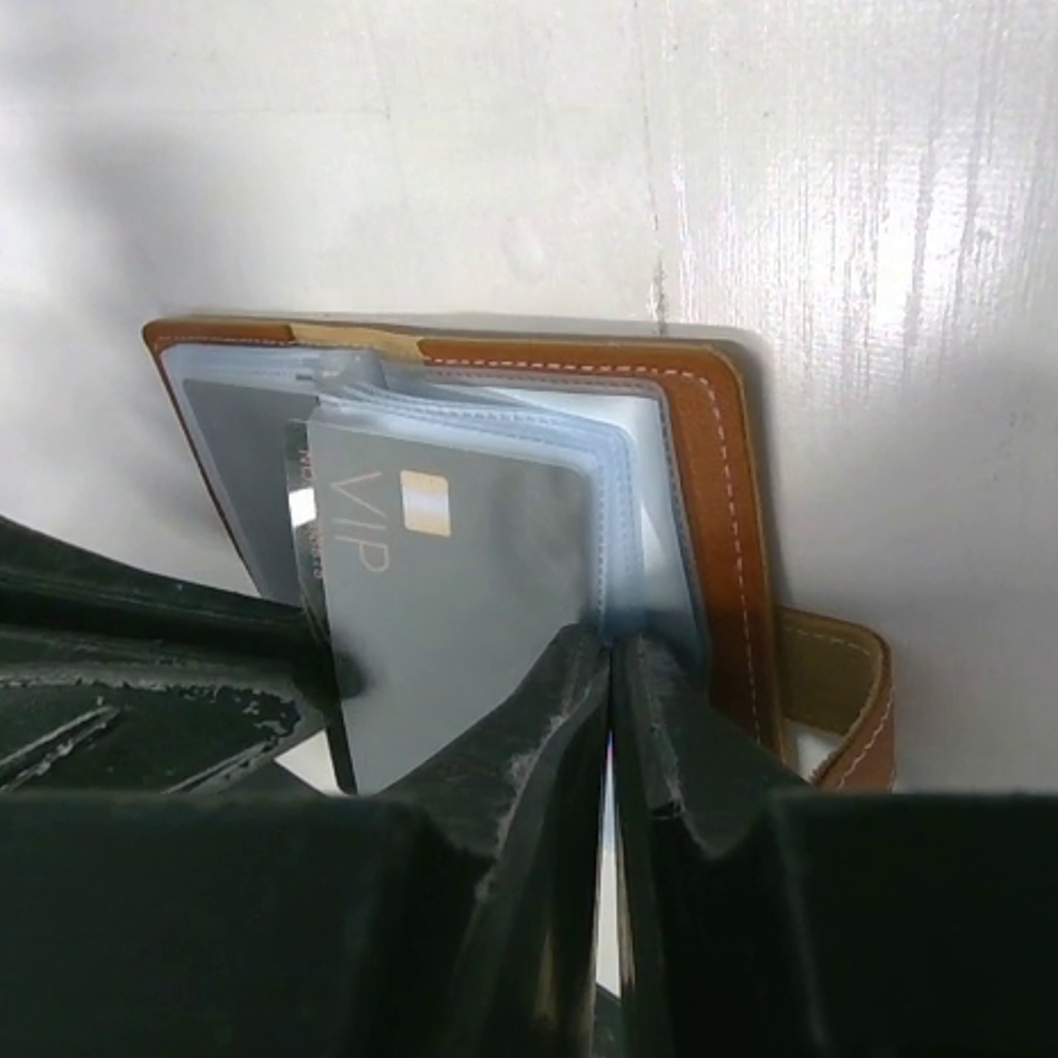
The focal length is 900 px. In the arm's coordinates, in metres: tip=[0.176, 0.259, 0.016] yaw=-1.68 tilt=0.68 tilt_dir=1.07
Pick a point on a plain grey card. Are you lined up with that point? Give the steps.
Plain grey card: at (456, 549)
Going straight down, the gripper lands at: (641, 619)
Offset right in the picture ≈ -0.029 m
Offset up in the picture ≈ 0.010 m
Picture right, in the arm's axes = (cos(yaw), sin(yaw)) = (cos(-1.68), sin(-1.68)) = (-0.109, -0.994)
Picture up, in the arm's axes = (-sin(yaw), cos(yaw)) = (0.994, -0.109)
Move = offset right × picture right + offset up × picture up = -0.029 × (-0.109, -0.994) + 0.010 × (0.994, -0.109) = (0.013, 0.028) m
Target = tip + move = (0.176, 0.259) + (0.013, 0.028) = (0.189, 0.287) m
Distance to move = √(0.013² + 0.028²) = 0.031 m
Lined up (within 0.02 m)? 0.031 ≥ 0.02, so no
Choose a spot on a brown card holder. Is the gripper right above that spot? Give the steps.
Brown card holder: at (813, 670)
Going straight down, the gripper lands at: (641, 619)
Offset right in the picture ≈ 0.033 m
Offset up in the picture ≈ 0.009 m (measured in the arm's xy plane; from this camera angle, the point appears below the landing spot)
Picture right, in the arm's axes = (cos(yaw), sin(yaw)) = (cos(-1.68), sin(-1.68)) = (-0.109, -0.994)
Picture up, in the arm's axes = (-sin(yaw), cos(yaw)) = (0.994, -0.109)
Move = offset right × picture right + offset up × picture up = 0.033 × (-0.109, -0.994) + 0.009 × (0.994, -0.109) = (0.005, -0.034) m
Target = tip + move = (0.176, 0.259) + (0.005, -0.034) = (0.181, 0.225) m
Distance to move = √(0.005² + (-0.034)²) = 0.034 m
Lined up (within 0.02 m)? 0.034 ≥ 0.02, so no
